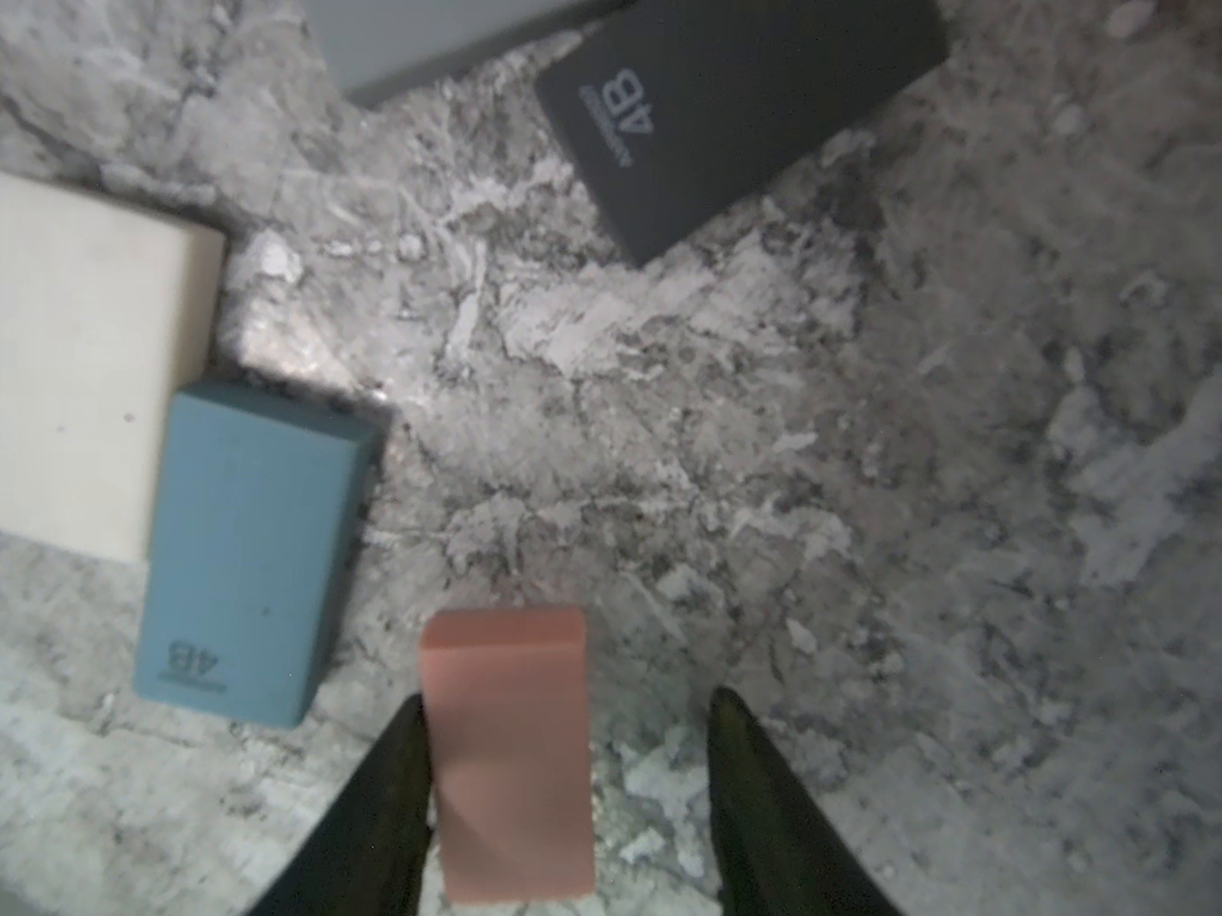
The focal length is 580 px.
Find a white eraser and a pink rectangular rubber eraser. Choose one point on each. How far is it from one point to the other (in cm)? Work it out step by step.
White eraser: pixel (93, 274), depth ≈ 7.4 cm
Pink rectangular rubber eraser: pixel (500, 661), depth ≈ 8.5 cm
Difference in the image plane ≈ 7.1 cm
Depth difference = 8.5 − 7.4 = 1.1 cm
Distance = √(difference in the image plane² + depth difference²) = √(7.1² + 1.1²) = 7.2 cm
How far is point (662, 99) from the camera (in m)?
0.071
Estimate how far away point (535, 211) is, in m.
0.081
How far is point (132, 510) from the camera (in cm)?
8.0
